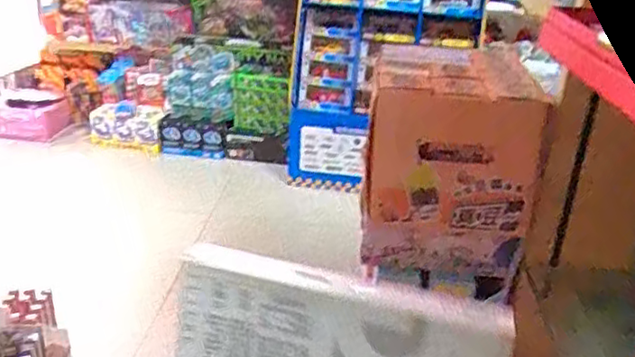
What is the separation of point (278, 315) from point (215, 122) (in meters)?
1.812

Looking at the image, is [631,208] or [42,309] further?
[42,309]

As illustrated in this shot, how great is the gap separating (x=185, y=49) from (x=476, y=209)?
160.9cm

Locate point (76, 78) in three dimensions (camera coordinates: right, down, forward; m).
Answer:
(-0.821, -0.339, 2.155)

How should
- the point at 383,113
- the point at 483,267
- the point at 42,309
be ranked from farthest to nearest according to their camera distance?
the point at 42,309 → the point at 483,267 → the point at 383,113

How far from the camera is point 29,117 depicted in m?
2.180

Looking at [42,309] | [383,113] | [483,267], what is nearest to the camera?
[383,113]

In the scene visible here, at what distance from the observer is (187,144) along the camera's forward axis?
2.150 meters

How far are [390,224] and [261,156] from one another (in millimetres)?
1399

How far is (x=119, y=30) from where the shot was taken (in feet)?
7.233

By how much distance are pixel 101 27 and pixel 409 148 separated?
1788 millimetres

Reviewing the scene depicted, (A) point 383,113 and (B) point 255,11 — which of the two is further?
(B) point 255,11

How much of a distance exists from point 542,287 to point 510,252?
5.9 centimetres

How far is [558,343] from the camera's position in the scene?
0.772 metres

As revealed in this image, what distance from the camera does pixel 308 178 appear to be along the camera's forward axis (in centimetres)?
198.1

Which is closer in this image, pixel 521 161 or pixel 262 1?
pixel 521 161

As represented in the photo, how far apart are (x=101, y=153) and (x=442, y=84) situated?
1.699 meters

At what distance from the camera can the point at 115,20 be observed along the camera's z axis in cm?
218.8

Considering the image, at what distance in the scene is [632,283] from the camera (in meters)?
0.734

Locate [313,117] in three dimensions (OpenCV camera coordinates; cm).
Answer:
(-1.3, -19.0, 197.3)

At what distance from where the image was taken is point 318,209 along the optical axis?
6.703 ft

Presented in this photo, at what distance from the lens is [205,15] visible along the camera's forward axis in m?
2.068

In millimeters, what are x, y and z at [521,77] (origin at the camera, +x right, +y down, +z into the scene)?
(235, -116, 728)
